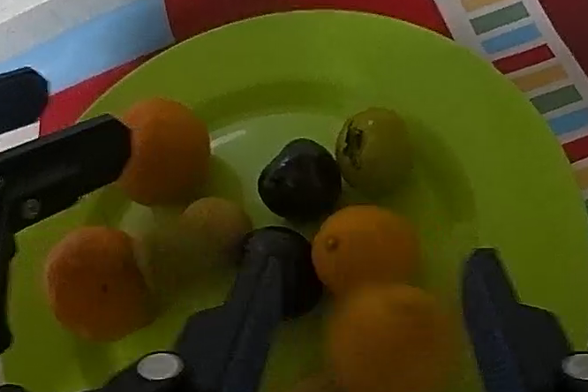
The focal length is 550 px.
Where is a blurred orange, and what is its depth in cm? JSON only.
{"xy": [395, 345], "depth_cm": 12.1}
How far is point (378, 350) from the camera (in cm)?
12.1
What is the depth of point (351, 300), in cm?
13.4
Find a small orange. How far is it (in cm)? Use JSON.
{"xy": [368, 248], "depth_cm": 15.2}
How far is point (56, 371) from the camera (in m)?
0.159
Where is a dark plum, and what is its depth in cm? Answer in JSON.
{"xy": [299, 179], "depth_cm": 17.9}
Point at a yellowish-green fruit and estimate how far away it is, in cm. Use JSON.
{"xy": [206, 229], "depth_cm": 17.2}
